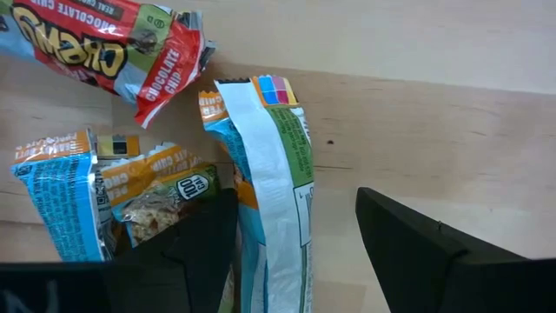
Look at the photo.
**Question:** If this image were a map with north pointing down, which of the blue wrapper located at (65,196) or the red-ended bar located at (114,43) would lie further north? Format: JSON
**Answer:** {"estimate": "the blue wrapper"}

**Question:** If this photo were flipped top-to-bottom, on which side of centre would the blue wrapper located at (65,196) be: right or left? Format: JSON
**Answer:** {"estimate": "left"}

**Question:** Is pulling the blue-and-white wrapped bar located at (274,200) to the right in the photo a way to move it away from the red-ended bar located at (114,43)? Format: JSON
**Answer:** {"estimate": "yes"}

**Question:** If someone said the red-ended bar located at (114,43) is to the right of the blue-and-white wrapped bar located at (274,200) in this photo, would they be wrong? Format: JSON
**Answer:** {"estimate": "yes"}

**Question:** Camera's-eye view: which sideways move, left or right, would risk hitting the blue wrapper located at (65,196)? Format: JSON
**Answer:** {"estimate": "left"}

